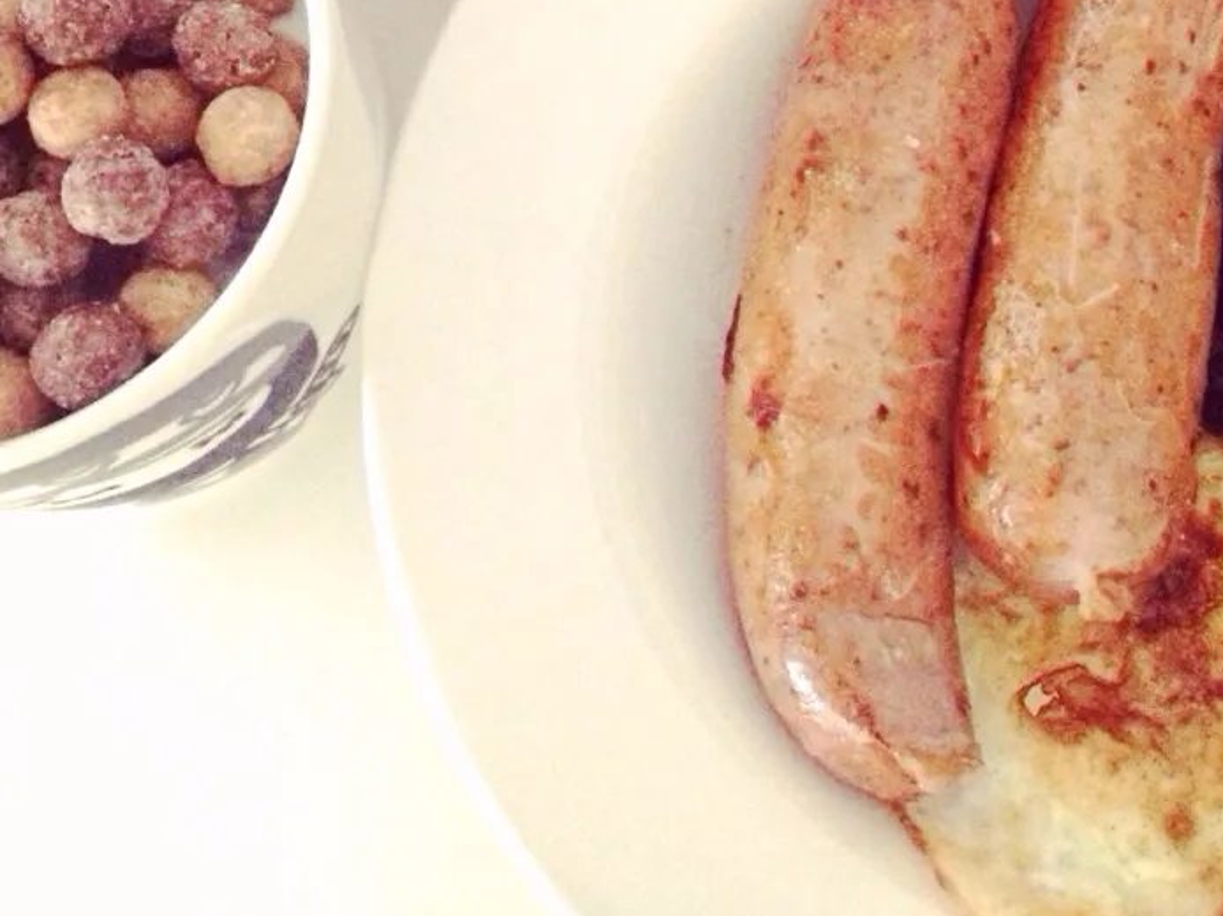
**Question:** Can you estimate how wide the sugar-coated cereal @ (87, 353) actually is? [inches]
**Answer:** Roughly 0.5 inches

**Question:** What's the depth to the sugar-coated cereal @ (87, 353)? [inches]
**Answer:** Roughly 10.5 inches

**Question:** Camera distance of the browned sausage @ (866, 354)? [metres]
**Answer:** Roughly 0.309 metres

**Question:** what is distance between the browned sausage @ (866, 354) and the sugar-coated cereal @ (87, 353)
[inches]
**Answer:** Roughly 3.5 inches

